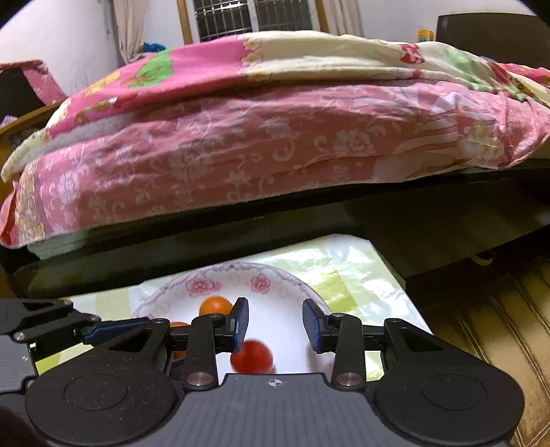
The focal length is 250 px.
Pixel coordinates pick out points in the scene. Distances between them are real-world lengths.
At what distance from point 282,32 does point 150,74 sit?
195 mm

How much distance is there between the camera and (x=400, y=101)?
8.64 inches

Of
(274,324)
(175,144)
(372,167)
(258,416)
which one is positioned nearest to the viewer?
(258,416)

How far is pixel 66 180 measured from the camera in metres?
0.22

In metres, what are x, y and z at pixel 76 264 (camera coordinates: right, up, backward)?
(-0.263, -0.028, -0.257)

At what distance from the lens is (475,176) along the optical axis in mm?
266

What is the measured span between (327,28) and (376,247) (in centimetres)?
277.9

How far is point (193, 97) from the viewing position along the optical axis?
22.9cm

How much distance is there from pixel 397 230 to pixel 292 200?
0.451 feet

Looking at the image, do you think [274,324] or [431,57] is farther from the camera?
[431,57]

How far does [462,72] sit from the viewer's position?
27.8cm

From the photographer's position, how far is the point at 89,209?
231mm

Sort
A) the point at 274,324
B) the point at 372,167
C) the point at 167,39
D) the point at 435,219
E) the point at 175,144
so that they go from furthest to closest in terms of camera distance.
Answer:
the point at 167,39 > the point at 435,219 > the point at 372,167 > the point at 175,144 > the point at 274,324

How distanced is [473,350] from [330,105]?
1.745 feet

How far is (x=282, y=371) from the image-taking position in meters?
0.17

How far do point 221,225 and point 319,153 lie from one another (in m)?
0.12

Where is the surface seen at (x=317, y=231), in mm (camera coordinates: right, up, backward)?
(44, 12, -273)

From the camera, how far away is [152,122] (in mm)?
226

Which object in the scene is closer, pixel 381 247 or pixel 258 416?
pixel 258 416

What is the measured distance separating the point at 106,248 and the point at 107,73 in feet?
8.44

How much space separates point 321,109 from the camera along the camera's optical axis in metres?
0.22

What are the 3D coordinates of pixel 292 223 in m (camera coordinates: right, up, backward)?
(0.016, 0.020, -0.264)

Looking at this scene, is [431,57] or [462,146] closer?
[462,146]
